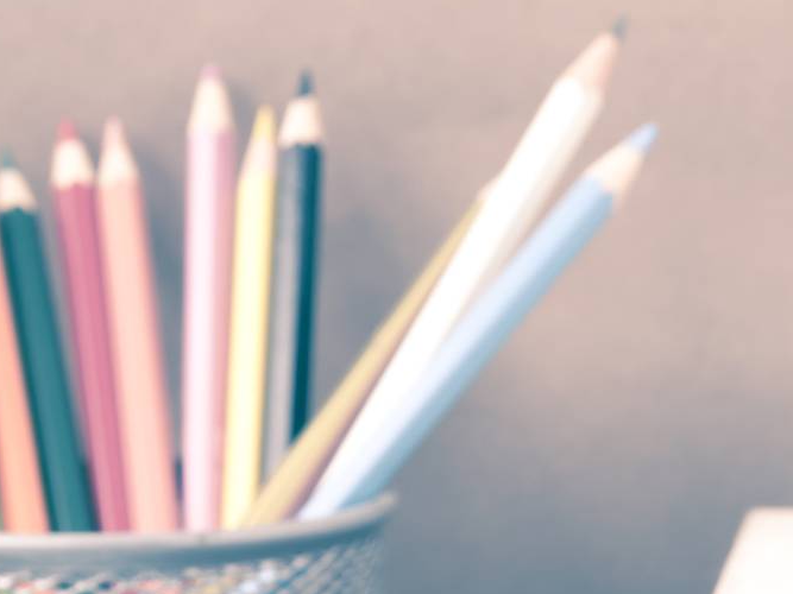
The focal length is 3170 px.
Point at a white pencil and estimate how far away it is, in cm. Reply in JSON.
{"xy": [498, 223], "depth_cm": 49.1}
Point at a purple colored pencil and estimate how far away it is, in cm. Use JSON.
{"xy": [88, 322], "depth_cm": 52.0}
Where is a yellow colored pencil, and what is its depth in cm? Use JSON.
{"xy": [250, 323], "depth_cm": 51.1}
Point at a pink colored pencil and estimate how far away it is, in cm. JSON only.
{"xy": [206, 299], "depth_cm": 51.7}
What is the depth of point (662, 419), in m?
0.55
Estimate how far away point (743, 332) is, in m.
0.55
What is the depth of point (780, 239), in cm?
54.5
